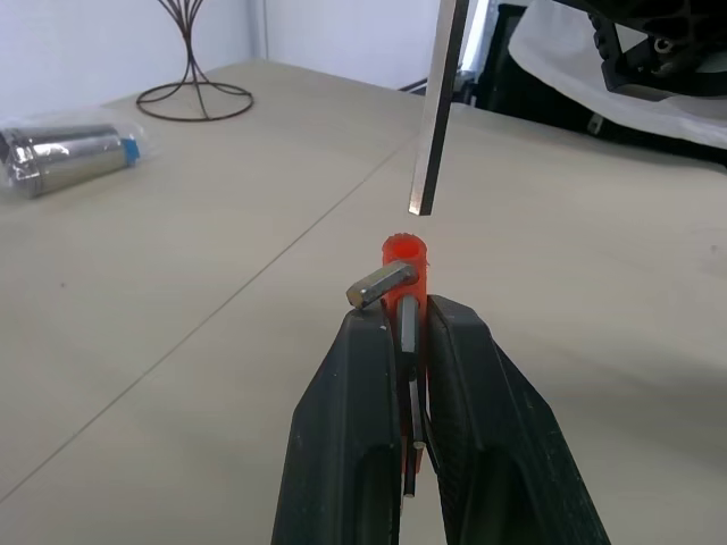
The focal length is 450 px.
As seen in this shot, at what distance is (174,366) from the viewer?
276 millimetres

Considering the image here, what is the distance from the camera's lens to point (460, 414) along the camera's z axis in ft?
0.21

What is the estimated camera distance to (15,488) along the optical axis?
212mm

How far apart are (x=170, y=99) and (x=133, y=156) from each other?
0.21m

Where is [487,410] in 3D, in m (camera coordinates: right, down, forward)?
(0.017, 0.019, 0.063)

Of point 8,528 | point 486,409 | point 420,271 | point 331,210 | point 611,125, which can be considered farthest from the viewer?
point 611,125

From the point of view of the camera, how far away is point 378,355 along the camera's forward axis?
70 millimetres

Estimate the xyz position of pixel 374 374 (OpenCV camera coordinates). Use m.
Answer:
(0.001, 0.015, 0.067)

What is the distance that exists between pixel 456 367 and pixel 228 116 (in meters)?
0.61

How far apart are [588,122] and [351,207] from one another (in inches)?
17.82

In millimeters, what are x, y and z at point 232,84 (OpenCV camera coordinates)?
(-217, -301, 711)

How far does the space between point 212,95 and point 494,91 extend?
45.3 centimetres

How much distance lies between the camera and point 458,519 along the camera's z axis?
0.07 m

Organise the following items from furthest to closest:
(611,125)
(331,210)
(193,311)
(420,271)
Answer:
(611,125) > (331,210) > (193,311) > (420,271)

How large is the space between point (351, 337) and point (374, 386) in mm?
11

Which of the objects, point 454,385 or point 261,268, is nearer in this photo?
point 454,385

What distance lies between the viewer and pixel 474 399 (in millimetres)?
64

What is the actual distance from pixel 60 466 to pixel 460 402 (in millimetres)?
244

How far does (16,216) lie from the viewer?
15.36 inches

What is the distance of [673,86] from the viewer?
13.6 cm

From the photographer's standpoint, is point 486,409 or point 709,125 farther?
point 709,125

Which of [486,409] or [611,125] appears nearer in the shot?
[486,409]

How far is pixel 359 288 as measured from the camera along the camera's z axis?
0.09m
